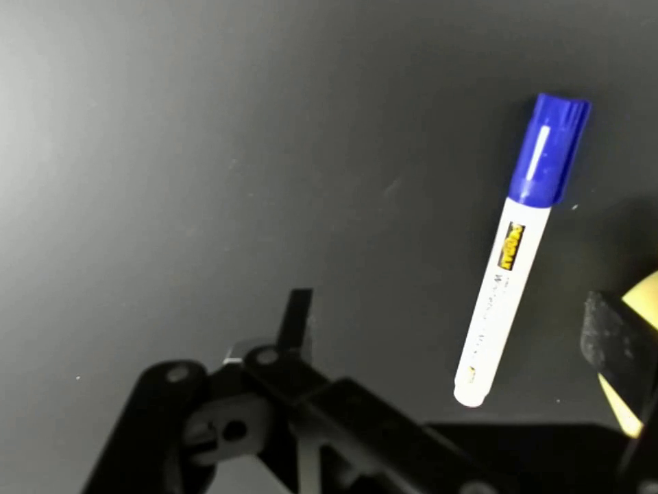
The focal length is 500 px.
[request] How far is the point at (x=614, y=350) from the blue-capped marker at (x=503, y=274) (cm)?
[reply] roughly 5.6 centimeters
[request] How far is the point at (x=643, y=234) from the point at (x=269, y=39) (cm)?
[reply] roughly 15.8 centimeters
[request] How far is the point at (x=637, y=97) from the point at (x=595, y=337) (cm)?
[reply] roughly 8.6 centimeters
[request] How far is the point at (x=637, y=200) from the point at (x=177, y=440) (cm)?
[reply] roughly 17.8 centimeters
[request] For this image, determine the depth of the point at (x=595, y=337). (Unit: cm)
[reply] The point at (x=595, y=337) sits about 14.8 centimeters away.
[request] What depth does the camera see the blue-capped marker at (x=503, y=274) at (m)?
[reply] Approximately 0.187 meters.
